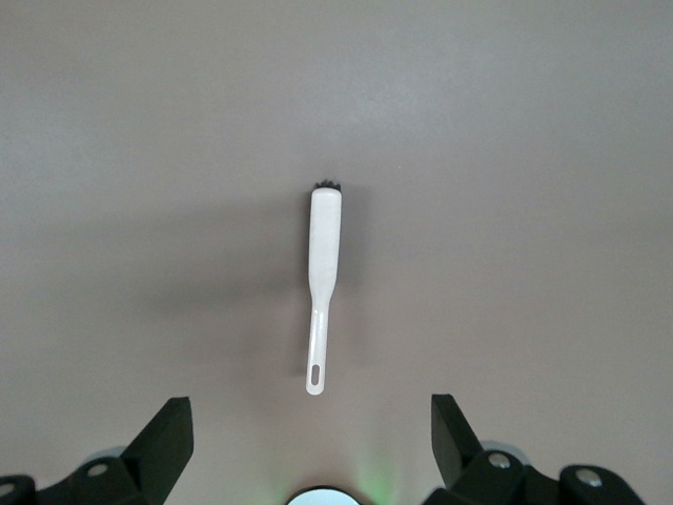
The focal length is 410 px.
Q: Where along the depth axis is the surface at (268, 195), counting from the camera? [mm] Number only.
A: 560
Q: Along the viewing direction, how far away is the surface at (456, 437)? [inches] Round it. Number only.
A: 5
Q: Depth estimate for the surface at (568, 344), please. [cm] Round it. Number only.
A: 64
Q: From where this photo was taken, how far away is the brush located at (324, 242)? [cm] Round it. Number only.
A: 53
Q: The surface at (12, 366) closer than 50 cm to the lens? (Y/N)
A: N
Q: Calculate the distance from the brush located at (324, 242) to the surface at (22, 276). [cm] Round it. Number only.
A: 44
